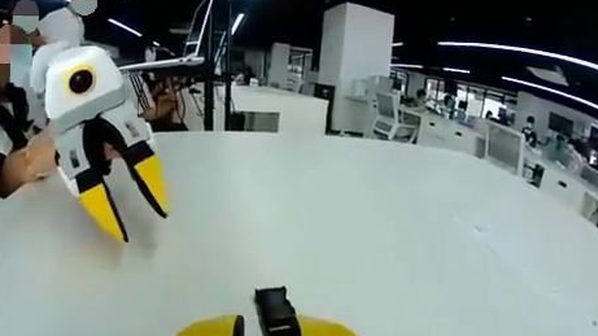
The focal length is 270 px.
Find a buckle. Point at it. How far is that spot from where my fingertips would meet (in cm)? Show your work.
Where the fingertips would meet: at (295, 309), depth ≈ 12.8 cm
Buckle: at (274, 314), depth ≈ 14.3 cm
Forward = object depth - fingertip depth = 14.3 - 12.8 = 1.5 cm
Right of the fingertips ≈ -1.1 cm
Down from the fingertips ≈ 1.0 cm
Distance = √(forward² + right² + down²) = √(1.5² + (-1.1)² + 1.0²) = 2.1 cm
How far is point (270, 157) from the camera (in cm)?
45.7
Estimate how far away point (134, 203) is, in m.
0.268
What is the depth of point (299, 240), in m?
0.234
